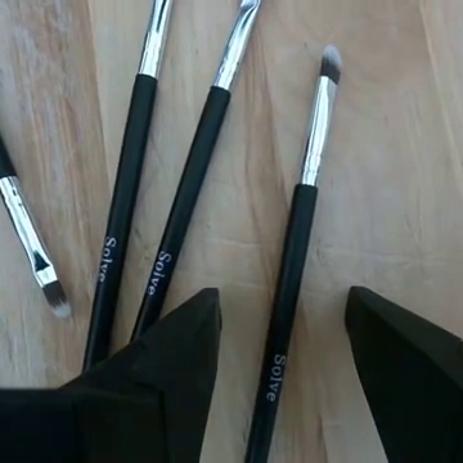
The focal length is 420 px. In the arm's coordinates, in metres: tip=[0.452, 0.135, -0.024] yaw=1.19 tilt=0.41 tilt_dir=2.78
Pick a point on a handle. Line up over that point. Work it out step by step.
Handle: pixel (210, 122)
Where the gripper would land: (280, 303)
Error right in the picture ≈ -0.018 m
Error up in the picture ≈ 0.048 m
Picture right, in the arm's axes = (cos(yaw), sin(yaw)) = (cos(1.19), sin(1.19)) = (0.372, 0.928)
Picture up, in the arm's axes = (-sin(yaw), cos(yaw)) = (-0.928, 0.372)
Move = error right × picture right + error up × picture up = -0.018 × (0.372, 0.928) + 0.048 × (-0.928, 0.372) = (-0.051, 0.001) m
New position = tip + move = (0.452, 0.135) + (-0.051, 0.001) = (0.401, 0.136) m
Distance to move = √((-0.051)² + 0.001²) = 0.051 m
Lined up to begin with (within 0.02 m)? 0.051 ≥ 0.02, so no
